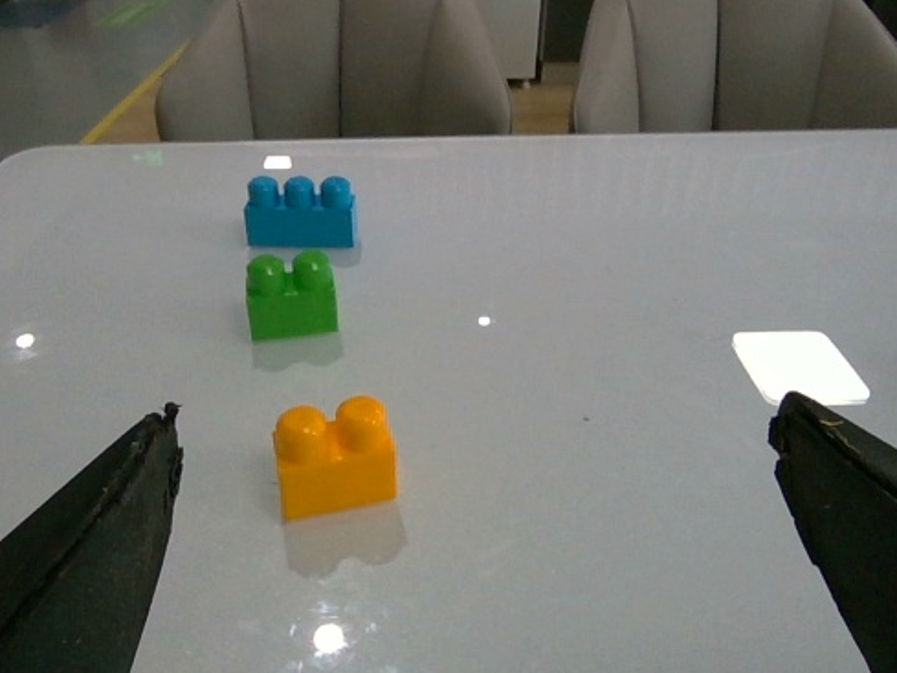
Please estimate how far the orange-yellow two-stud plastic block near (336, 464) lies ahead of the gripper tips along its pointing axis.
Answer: Roughly 19.8 centimetres ahead of the tips.
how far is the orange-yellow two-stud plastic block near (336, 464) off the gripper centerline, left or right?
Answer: 3.7 centimetres to the left, more or less.
